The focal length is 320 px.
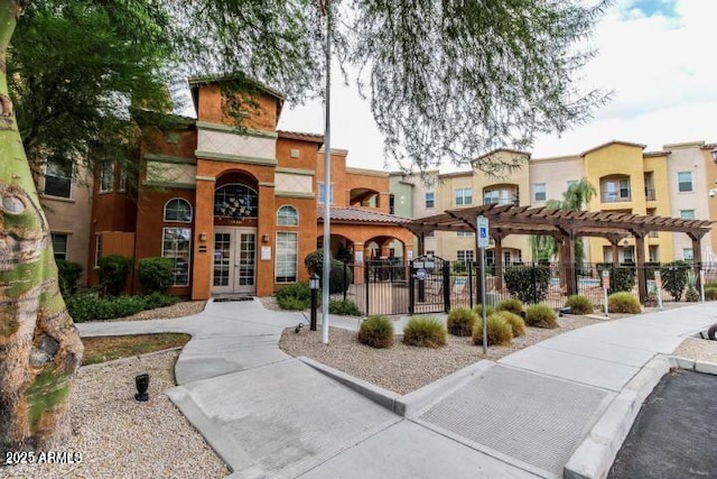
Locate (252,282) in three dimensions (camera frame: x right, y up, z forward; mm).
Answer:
(-4270, -1717, 13055)

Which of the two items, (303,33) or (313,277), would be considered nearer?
(303,33)

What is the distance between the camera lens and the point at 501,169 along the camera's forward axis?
17.7 ft

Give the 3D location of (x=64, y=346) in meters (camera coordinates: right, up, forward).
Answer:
(-2.52, -0.91, 2.78)

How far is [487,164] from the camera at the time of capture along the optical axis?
17.5ft

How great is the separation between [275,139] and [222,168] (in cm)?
235

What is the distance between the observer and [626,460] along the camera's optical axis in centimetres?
306

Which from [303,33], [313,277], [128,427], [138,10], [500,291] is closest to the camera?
[128,427]

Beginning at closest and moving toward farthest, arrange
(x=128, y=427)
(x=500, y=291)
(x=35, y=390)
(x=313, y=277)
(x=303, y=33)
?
(x=35, y=390) < (x=128, y=427) < (x=303, y=33) < (x=313, y=277) < (x=500, y=291)

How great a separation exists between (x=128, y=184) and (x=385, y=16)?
11708 millimetres

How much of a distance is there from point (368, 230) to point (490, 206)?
887 cm

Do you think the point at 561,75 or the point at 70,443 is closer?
the point at 70,443

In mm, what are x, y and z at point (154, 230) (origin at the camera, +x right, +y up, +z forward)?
(-7363, 323, 11656)

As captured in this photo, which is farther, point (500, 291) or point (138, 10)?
point (500, 291)

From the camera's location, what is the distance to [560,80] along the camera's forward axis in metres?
4.48

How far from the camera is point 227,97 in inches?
244

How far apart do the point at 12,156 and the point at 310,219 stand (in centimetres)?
1154

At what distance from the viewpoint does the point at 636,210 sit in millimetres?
26516

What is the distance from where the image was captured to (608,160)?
27.5m

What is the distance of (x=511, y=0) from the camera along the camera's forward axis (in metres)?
4.01

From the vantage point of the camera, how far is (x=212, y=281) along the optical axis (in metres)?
12.3

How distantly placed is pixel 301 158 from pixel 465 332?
33.7 feet

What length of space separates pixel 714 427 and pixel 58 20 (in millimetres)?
11590
